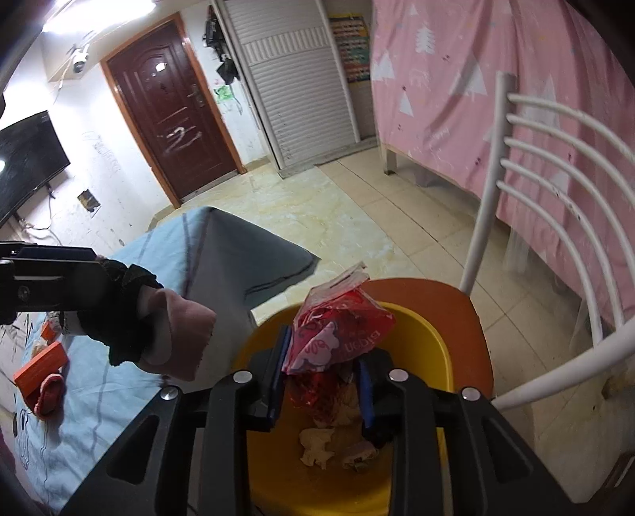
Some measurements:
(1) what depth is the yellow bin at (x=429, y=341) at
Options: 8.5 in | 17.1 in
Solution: 8.5 in
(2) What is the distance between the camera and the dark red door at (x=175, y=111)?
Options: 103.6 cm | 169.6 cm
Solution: 169.6 cm
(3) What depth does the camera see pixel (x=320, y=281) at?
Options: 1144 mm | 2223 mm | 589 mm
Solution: 1144 mm
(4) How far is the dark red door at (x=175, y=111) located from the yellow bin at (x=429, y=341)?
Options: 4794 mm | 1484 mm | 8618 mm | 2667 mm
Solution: 2667 mm
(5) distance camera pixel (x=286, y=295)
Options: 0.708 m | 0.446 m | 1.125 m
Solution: 1.125 m
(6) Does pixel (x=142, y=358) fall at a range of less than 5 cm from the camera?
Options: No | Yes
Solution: No
